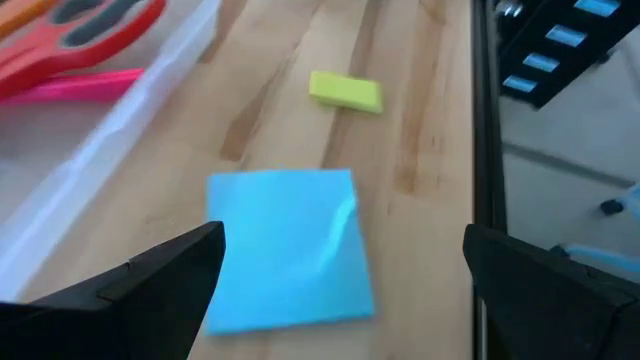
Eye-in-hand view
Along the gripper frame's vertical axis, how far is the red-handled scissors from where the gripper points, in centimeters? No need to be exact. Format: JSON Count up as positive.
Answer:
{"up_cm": 7}
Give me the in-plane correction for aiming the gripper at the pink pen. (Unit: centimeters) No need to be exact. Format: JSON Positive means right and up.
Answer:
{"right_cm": -14, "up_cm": 5}
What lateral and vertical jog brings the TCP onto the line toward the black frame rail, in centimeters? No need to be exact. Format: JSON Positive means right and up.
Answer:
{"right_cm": 10, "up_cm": 0}
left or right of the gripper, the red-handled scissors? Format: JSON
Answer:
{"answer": "left"}
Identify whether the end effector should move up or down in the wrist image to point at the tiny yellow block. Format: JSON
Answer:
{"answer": "up"}
